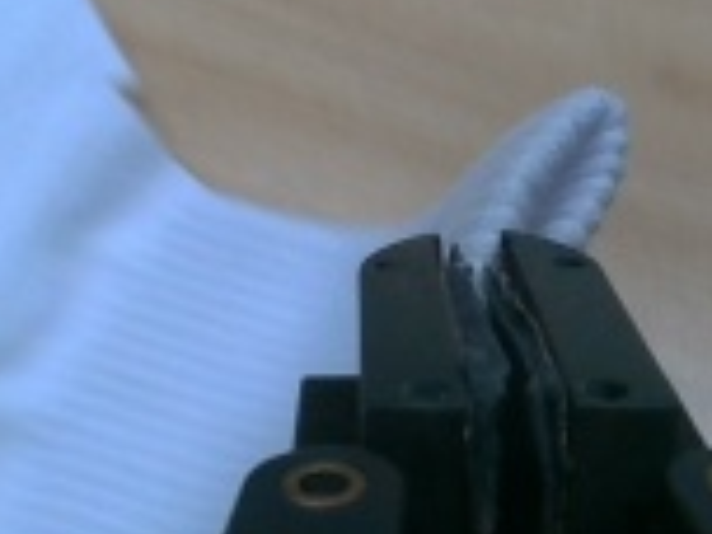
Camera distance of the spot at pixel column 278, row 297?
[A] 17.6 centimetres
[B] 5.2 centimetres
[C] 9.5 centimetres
A

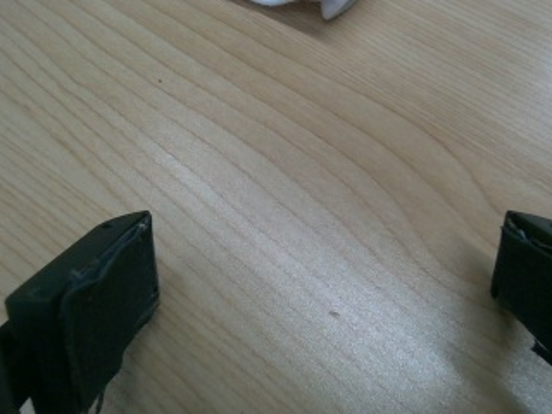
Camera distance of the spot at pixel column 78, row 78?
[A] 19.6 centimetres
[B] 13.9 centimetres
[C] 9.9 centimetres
B

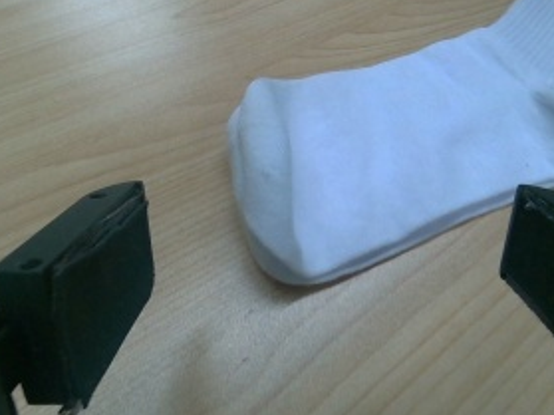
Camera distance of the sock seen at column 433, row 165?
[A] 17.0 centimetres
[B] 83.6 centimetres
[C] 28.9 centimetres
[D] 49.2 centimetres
A

